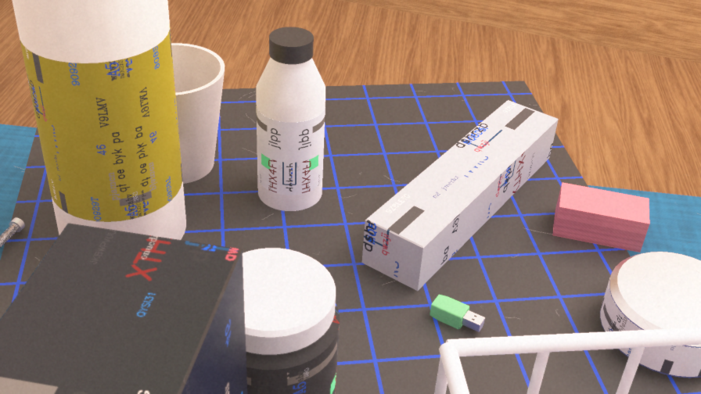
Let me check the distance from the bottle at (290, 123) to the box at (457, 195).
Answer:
0.126 m.
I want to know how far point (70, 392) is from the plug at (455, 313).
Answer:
0.335 m.
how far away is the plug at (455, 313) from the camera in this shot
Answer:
0.543 m.
